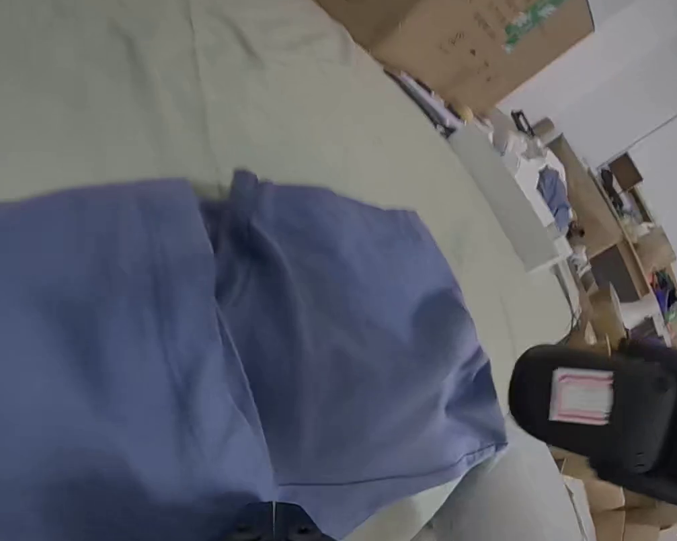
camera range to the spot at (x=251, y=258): 171 millimeters
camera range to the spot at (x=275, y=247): 172 millimeters
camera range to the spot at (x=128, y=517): 90 millimeters
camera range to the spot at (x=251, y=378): 146 millimeters
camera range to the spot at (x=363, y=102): 448 millimeters
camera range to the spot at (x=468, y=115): 902 millimeters
